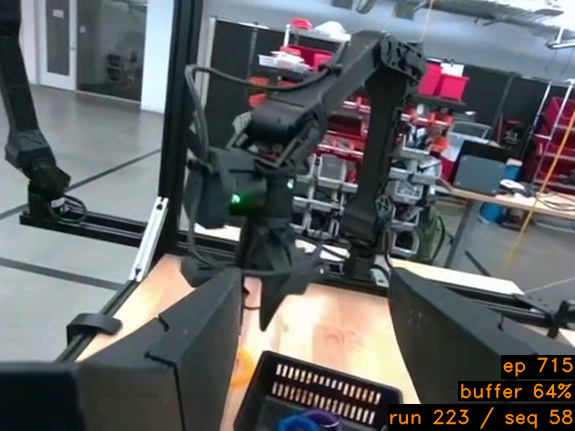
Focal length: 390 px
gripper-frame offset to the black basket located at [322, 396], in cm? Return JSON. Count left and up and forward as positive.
{"left_cm": -4.1, "up_cm": -28.2, "forward_cm": 23.8}
